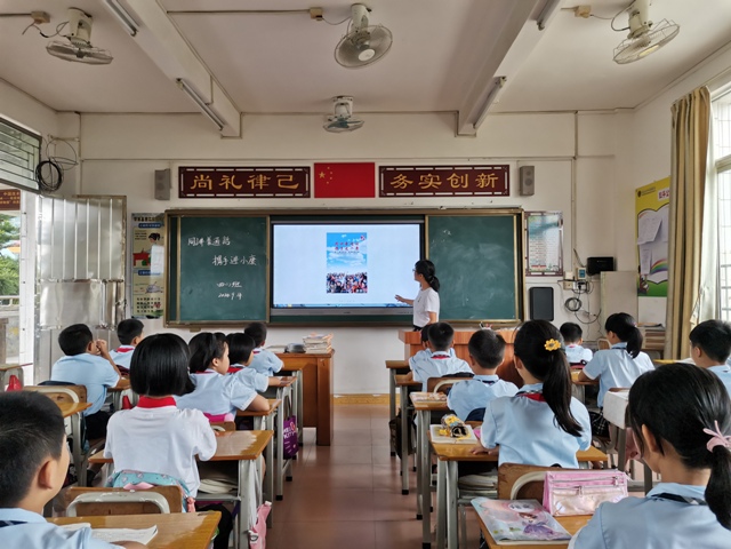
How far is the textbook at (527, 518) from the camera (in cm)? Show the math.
Edges: (471, 500), (571, 538)
Actual span ≈ 27.3 cm
Apparent span = √((571 - 471)² + (538 - 500)²) = 107 px
Focal length ≈ 550 px
Depth = focal length × actual span / apparent span = 550 × 27.3 / 107 = 140.3 cm
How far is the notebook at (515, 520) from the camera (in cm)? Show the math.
Edges: (471, 500), (571, 537)
Actual span ≈ 27.4 cm
Apparent span = √((571 - 471)² + (537 - 500)²) = 107 px
Depth = focal length × actual span / apparent span = 550 × 27.4 / 107 = 140.8 cm
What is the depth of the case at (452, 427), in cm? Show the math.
Edges: (443, 415), (466, 435)
Actual span ≈ 11.6 cm
Apparent span = √((466 - 443)² + (435 - 415)²) = 30 px
Depth = focal length × actual span / apparent span = 550 × 11.6 / 30 = 212.7 cm
